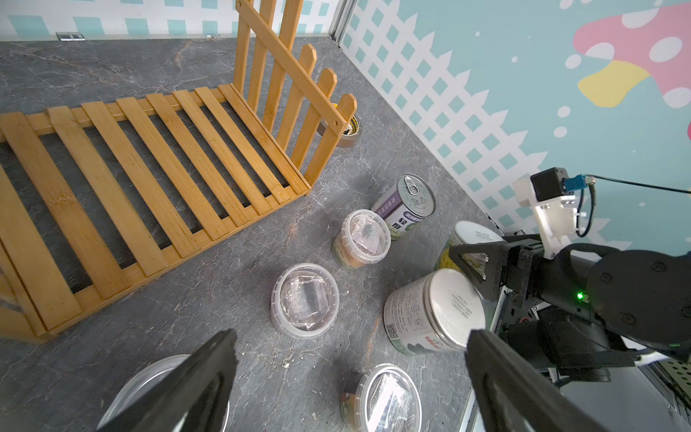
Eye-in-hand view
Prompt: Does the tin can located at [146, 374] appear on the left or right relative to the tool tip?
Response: left

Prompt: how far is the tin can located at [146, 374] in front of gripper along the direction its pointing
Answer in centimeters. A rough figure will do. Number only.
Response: 4

